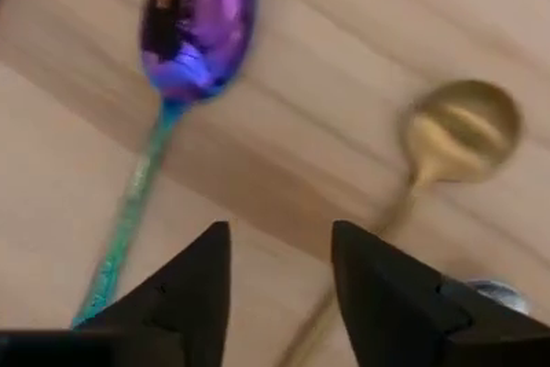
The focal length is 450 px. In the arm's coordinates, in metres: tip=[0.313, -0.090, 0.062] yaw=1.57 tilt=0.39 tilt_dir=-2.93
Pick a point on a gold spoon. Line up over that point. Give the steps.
Gold spoon: pixel (461, 136)
Going straight down, the gripper lands at: (287, 211)
Error right in the picture ≈ 0.064 m
Error up in the picture ≈ 0.028 m
Picture right, in the arm's axes = (cos(yaw), sin(yaw)) = (cos(1.57), sin(1.57)) = (0.001, 1.000)
Picture up, in the arm's axes = (-sin(yaw), cos(yaw)) = (-1.000, 0.001)
Move = error right × picture right + error up × picture up = 0.064 × (0.001, 1.000) + 0.028 × (-1.000, 0.001) = (-0.028, 0.064) m
Target = tip + move = (0.313, -0.090) + (-0.028, 0.064) = (0.285, -0.026) m
Distance to move = √((-0.028)² + 0.064²) = 0.070 m
Already lined up (within 0.02 m)? 0.070 ≥ 0.02, so no
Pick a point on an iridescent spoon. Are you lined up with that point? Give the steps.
Iridescent spoon: pixel (198, 22)
Going straight down, the gripper lands at: (287, 211)
Error right in the picture ≈ -0.031 m
Error up in the picture ≈ 0.068 m
Picture right, in the arm's axes = (cos(yaw), sin(yaw)) = (cos(1.57), sin(1.57)) = (0.001, 1.000)
Picture up, in the arm's axes = (-sin(yaw), cos(yaw)) = (-1.000, 0.001)
Move = error right × picture right + error up × picture up = -0.031 × (0.001, 1.000) + 0.068 × (-1.000, 0.001) = (-0.068, -0.031) m
Target = tip + move = (0.313, -0.090) + (-0.068, -0.031) = (0.245, -0.121) m
Distance to move = √((-0.068)² + (-0.031)²) = 0.075 m
Lined up (within 0.02 m)? 0.075 ≥ 0.02, so no
